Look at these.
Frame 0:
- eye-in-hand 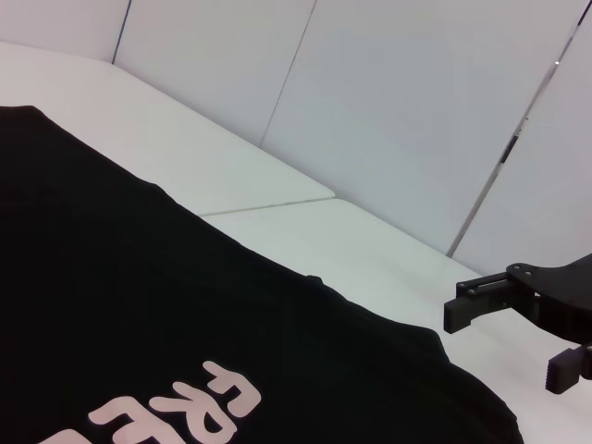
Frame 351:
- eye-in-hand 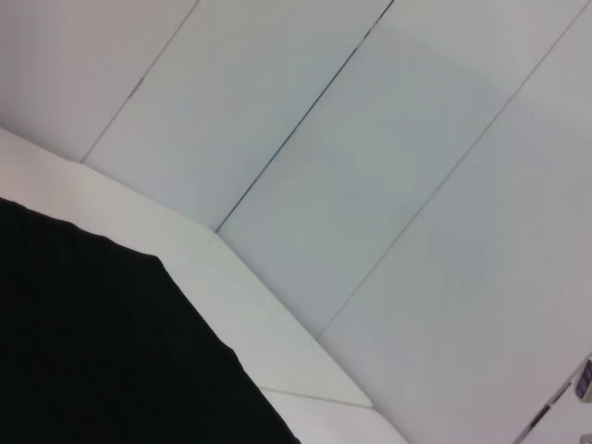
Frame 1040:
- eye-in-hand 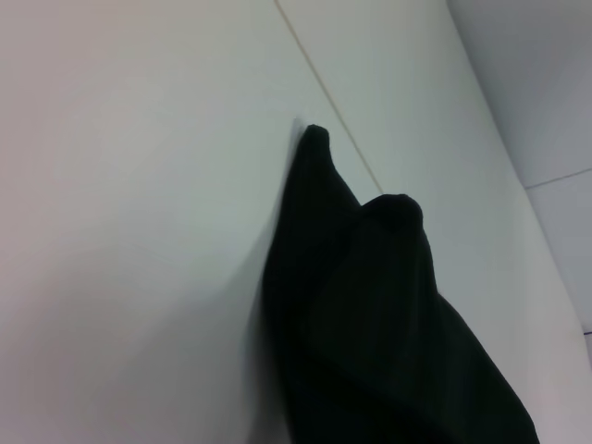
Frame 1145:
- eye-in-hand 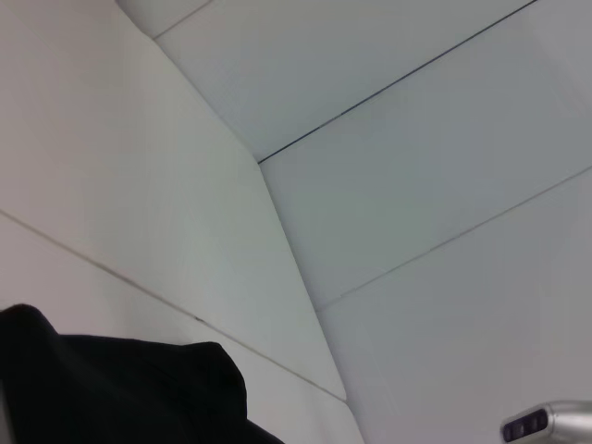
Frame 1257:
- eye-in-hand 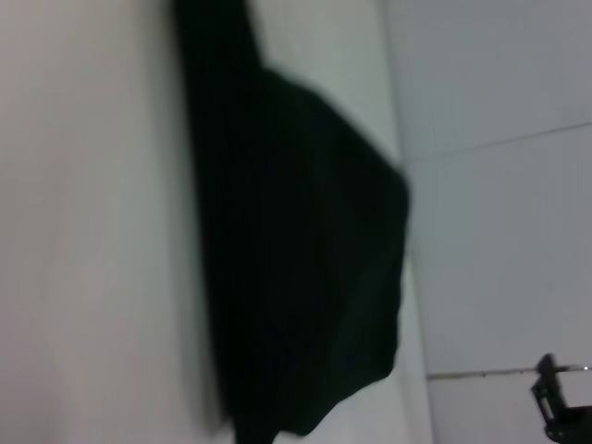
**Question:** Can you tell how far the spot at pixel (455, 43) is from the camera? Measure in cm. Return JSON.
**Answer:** {"result_cm": 104.3}

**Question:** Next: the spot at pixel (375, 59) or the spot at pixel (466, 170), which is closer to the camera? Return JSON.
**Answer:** {"result": "spot at pixel (375, 59)"}

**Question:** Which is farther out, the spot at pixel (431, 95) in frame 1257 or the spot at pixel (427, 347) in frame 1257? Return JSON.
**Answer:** {"result": "spot at pixel (431, 95) in frame 1257"}

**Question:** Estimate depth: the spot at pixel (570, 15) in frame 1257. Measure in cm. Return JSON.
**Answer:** {"result_cm": 96.5}

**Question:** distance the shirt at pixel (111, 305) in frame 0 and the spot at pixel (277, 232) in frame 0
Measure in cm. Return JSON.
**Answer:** {"result_cm": 29.9}

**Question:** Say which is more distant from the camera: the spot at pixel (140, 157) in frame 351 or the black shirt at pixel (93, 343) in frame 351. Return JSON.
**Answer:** {"result": "spot at pixel (140, 157) in frame 351"}

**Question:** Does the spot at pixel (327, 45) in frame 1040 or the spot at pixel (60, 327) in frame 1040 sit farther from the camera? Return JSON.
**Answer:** {"result": "spot at pixel (327, 45) in frame 1040"}

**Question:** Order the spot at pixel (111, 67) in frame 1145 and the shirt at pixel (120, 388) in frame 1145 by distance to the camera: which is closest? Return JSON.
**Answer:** {"result": "shirt at pixel (120, 388) in frame 1145"}

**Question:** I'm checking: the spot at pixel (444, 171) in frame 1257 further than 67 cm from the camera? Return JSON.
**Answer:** {"result": true}

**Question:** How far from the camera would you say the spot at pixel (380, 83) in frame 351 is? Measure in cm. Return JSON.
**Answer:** {"result_cm": 118.9}

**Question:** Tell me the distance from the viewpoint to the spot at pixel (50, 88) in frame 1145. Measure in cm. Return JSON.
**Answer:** {"result_cm": 52.4}

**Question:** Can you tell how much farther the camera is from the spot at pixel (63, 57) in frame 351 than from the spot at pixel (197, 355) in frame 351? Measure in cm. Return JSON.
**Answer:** {"result_cm": 25.2}

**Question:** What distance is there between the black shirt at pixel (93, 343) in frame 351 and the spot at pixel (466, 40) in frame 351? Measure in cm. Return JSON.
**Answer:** {"result_cm": 92.3}

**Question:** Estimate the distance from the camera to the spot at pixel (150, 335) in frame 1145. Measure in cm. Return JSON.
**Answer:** {"result_cm": 46.7}

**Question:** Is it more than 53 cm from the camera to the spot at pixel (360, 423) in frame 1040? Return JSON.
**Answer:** {"result": false}

